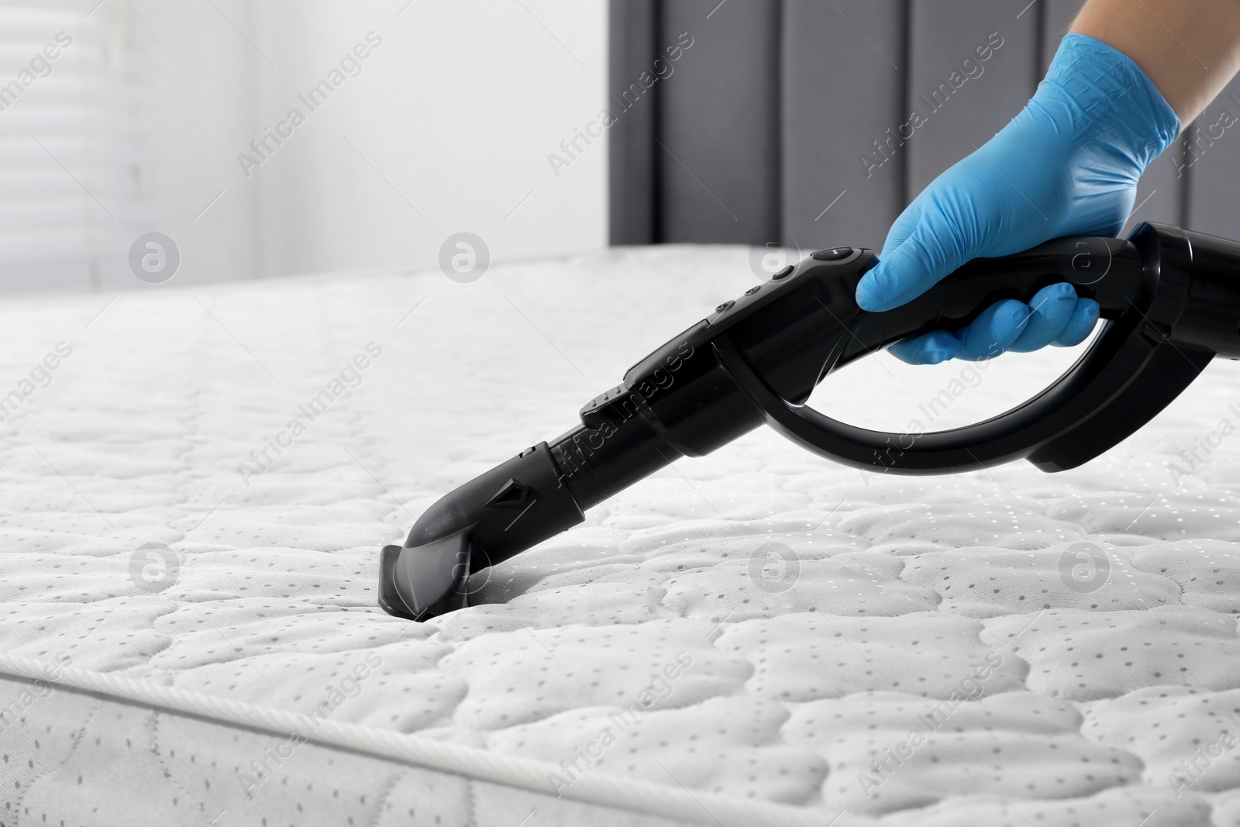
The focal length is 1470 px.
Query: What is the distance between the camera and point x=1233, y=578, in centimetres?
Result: 61.7 centimetres
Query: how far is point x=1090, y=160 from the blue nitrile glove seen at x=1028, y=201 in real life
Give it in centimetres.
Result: 6.0 centimetres
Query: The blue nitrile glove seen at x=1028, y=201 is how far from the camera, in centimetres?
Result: 69.5 centimetres
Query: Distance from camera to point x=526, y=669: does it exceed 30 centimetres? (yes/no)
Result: yes
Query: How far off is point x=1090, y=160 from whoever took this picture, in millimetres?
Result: 731 millimetres
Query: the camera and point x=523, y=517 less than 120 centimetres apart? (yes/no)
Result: yes
